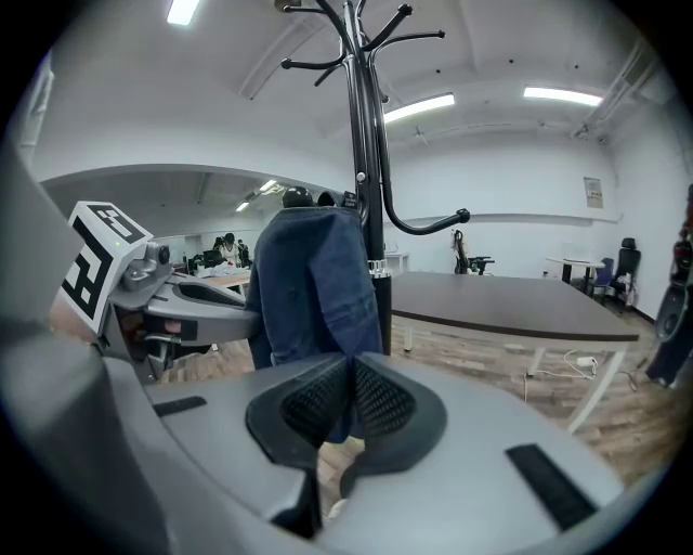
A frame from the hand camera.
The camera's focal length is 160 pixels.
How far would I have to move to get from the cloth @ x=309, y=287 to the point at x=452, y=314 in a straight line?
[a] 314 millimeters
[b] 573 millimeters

b

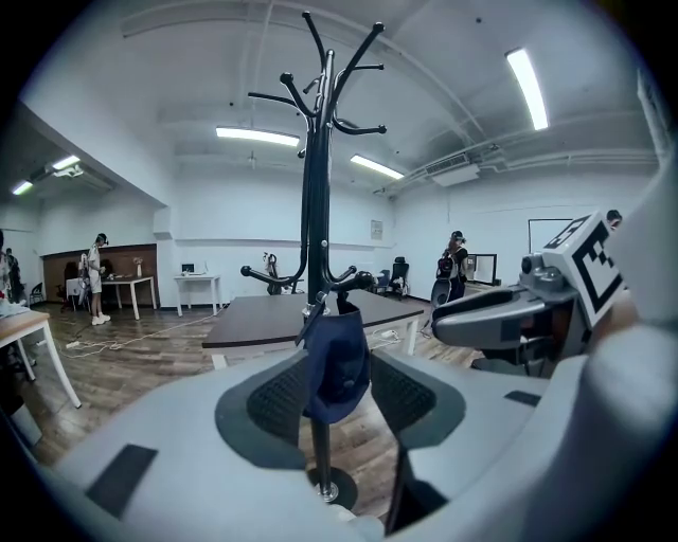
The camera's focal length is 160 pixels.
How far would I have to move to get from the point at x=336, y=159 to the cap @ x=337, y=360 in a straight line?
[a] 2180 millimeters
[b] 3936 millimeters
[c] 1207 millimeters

b

